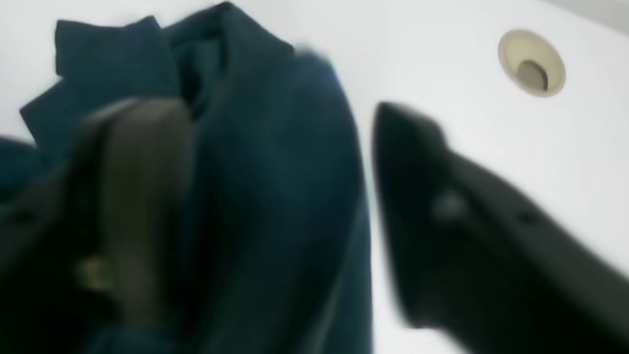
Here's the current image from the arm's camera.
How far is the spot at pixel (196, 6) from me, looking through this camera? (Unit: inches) The spot at pixel (196, 6) sits about 14.6 in away.
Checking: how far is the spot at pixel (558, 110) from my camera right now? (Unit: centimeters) I'd say 46.2 cm.
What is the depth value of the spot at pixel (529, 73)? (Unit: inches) Looks like 18.3 in.
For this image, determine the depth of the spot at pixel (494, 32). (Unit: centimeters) Roughly 46.7 cm from the viewpoint.
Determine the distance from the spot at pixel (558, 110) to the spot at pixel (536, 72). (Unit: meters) Roughly 0.036 m.
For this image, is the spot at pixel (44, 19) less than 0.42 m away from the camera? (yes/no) yes
